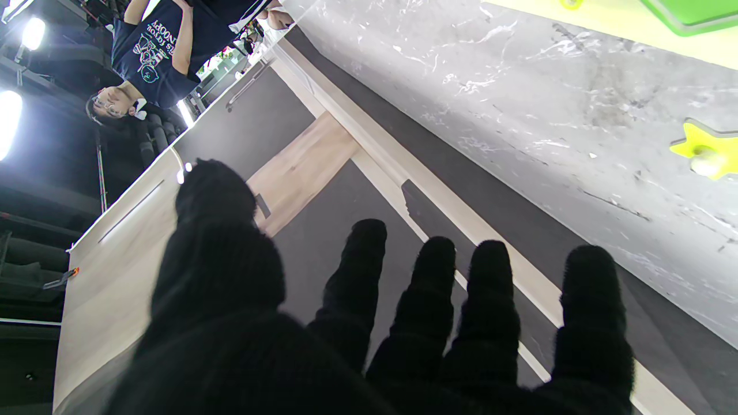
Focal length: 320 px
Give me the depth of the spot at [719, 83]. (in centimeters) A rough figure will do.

Approx. 14 centimeters.

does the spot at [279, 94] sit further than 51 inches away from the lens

No.

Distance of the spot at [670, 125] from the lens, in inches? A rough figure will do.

Approx. 7 inches.

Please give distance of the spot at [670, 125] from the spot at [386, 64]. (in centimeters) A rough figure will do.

Approx. 34 centimeters.

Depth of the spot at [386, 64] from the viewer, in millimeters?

Approx. 435 millimeters.

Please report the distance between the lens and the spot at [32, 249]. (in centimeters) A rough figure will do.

Approx. 141 centimeters.

